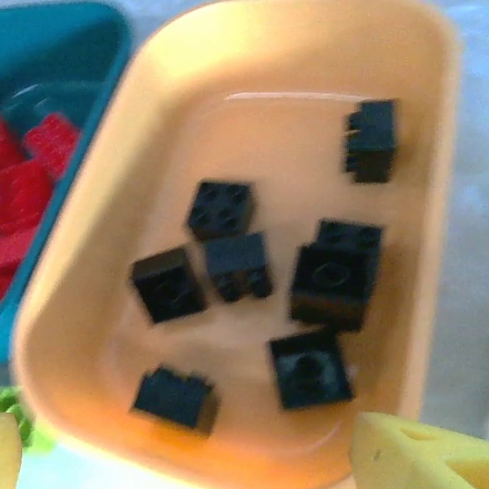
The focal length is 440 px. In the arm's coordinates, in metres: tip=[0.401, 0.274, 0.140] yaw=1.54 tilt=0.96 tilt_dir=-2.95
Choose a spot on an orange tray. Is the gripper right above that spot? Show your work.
Orange tray: at (243, 91)
Going straight down, the gripper lands at: (264, 464)
Error right in the picture ≈ 0.008 m, ignoring height (the point only appears left of the landing spot because of the viewpoint)
Error up in the picture ≈ 0.221 m
Picture right, in the arm's axes = (cos(yaw), sin(yaw)) = (cos(1.54), sin(1.54)) = (0.031, 1.000)
Picture up, in the arm's axes = (-sin(yaw), cos(yaw)) = (-1.000, 0.031)
Move = error right * picture right + error up * picture up = 0.008 * (0.031, 1.000) + 0.221 * (-1.000, 0.031) = (-0.221, 0.015) m
Target = tip + move = (0.401, 0.274) + (-0.221, 0.015) = (0.180, 0.289) m
Length of the move = sqrt((-0.221)^2 + 0.015^2) = 0.222 m
Lined up (within 0.02 m)? 0.222 >= 0.02, so no
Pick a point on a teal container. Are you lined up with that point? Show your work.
Teal container: at (31, 61)
Going straight down, the gripper lands at: (264, 464)
Error right in the picture ≈ -0.149 m
Error up in the picture ≈ 0.288 m
Picture right, in the arm's axes = (cos(yaw), sin(yaw)) = (cos(1.54), sin(1.54)) = (0.031, 1.000)
Picture up, in the arm's axes = (-sin(yaw), cos(yaw)) = (-1.000, 0.031)
Move = error right * picture right + error up * picture up = -0.149 * (0.031, 1.000) + 0.288 * (-1.000, 0.031) = (-0.293, -0.140) m
Target = tip + move = (0.401, 0.274) + (-0.293, -0.140) = (0.108, 0.134) m
Length of the move = sqrt((-0.293)^2 + (-0.140)^2) = 0.325 m
Lined up (within 0.02 m)? 0.325 >= 0.02, so no
